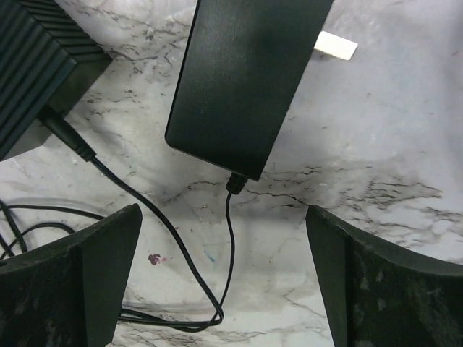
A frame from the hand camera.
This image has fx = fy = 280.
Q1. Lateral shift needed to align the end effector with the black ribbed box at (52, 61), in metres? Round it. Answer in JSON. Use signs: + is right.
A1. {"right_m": -0.06}

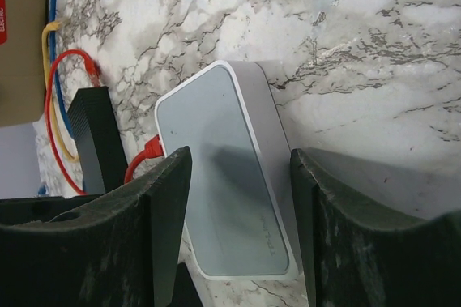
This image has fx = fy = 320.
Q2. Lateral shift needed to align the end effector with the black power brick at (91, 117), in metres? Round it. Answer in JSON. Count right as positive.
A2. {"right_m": -0.15}

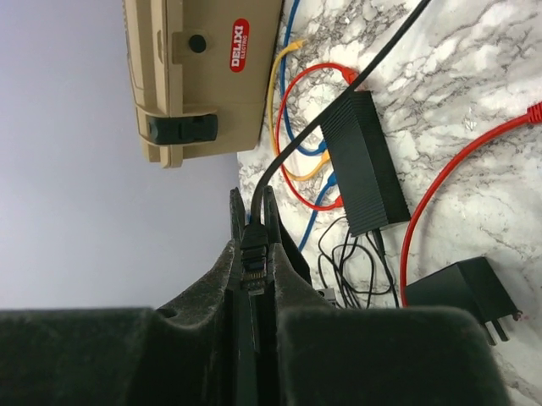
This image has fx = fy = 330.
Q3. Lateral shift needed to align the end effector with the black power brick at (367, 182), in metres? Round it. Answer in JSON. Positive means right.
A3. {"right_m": 0.10}

